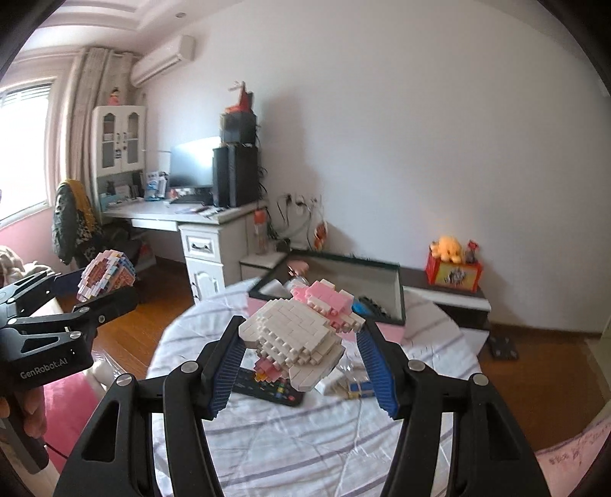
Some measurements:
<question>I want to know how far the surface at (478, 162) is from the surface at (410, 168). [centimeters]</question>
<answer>Going straight from the surface at (478, 162) to the surface at (410, 168) covers 46.1 cm.</answer>
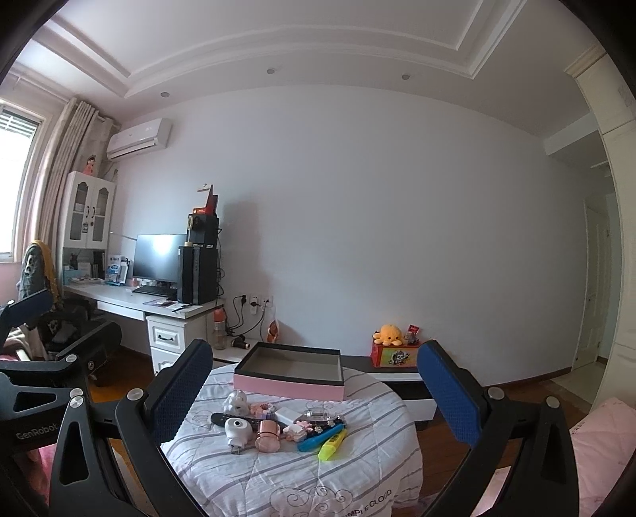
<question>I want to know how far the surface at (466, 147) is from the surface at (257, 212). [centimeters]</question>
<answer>Going straight from the surface at (466, 147) to the surface at (257, 212) covers 180.6 cm.</answer>
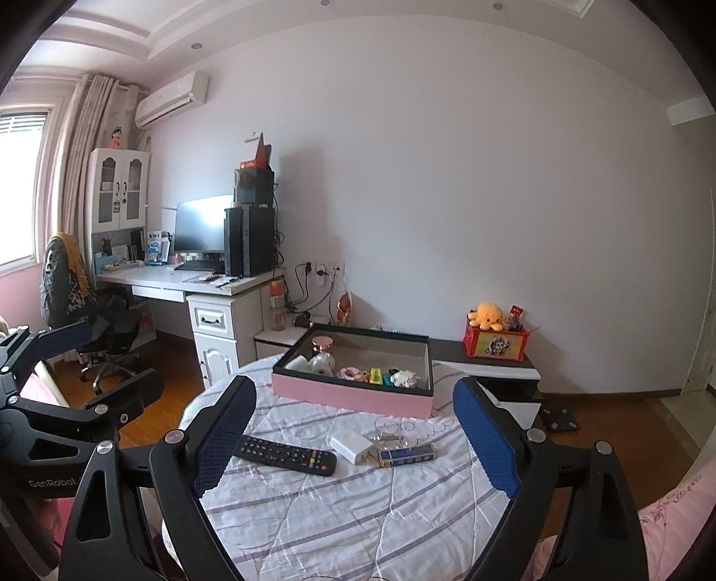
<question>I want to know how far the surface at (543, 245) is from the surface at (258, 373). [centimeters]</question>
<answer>Going straight from the surface at (543, 245) to the surface at (258, 373) covers 153.9 cm.</answer>
